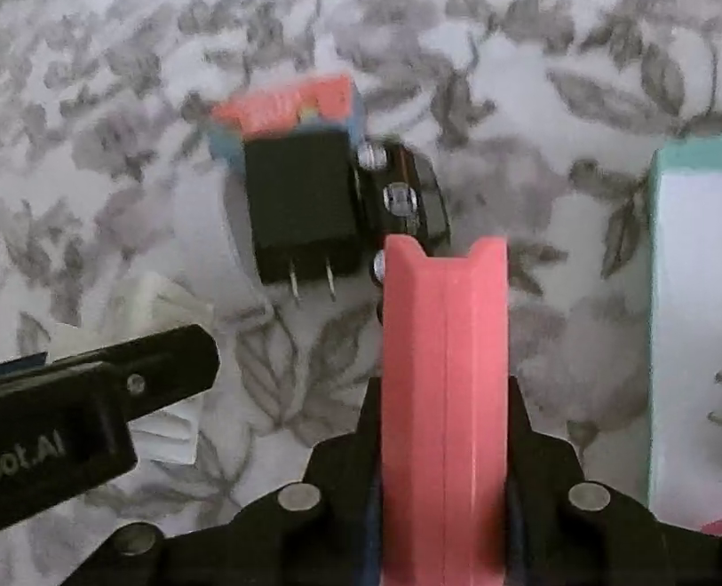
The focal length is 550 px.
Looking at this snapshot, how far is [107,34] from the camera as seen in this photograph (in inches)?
15.17

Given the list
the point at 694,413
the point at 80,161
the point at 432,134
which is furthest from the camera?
the point at 80,161

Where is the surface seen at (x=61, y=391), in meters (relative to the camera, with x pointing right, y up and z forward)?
(-0.050, -0.017, 0.080)

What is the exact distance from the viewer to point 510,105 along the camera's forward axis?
0.21 meters

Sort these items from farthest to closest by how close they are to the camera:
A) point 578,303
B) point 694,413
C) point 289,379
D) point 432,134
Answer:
point 432,134 > point 289,379 > point 578,303 > point 694,413

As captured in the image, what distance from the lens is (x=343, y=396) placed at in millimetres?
186

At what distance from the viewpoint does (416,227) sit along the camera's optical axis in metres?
0.17

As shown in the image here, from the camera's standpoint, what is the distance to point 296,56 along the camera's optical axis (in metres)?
0.27

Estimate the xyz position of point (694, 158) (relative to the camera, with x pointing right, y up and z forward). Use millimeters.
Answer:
(108, 43, 150)

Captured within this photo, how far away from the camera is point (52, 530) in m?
0.20

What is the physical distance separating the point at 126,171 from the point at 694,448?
29.5 centimetres

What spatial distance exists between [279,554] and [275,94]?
20.9 cm

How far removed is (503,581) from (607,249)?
127 millimetres

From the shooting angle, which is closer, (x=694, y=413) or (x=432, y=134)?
(x=694, y=413)

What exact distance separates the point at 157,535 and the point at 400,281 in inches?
2.28

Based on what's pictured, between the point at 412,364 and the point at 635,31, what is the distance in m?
0.20

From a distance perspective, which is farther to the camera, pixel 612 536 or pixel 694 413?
pixel 694 413

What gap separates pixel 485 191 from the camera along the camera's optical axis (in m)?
0.20

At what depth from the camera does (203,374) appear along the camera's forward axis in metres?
0.14

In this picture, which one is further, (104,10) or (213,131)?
(104,10)

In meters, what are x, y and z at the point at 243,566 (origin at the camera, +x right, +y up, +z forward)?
(-0.017, -0.038, 0.068)

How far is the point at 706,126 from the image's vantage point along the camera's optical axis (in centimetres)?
17.9
